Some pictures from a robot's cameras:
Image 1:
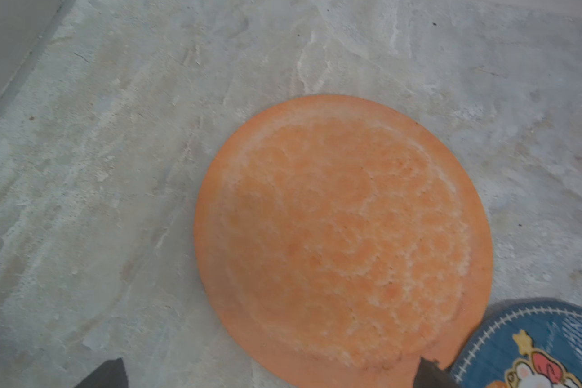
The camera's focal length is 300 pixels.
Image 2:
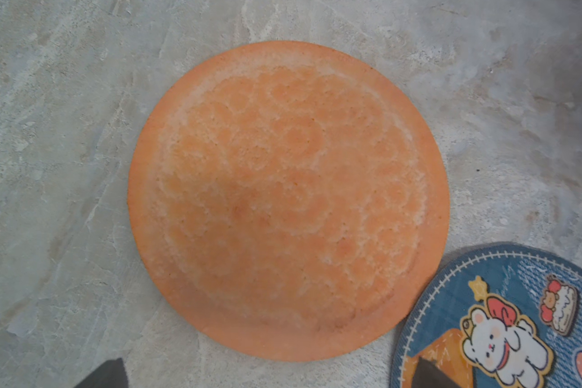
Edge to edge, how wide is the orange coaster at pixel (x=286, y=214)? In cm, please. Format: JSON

{"estimate_cm": 20.2}

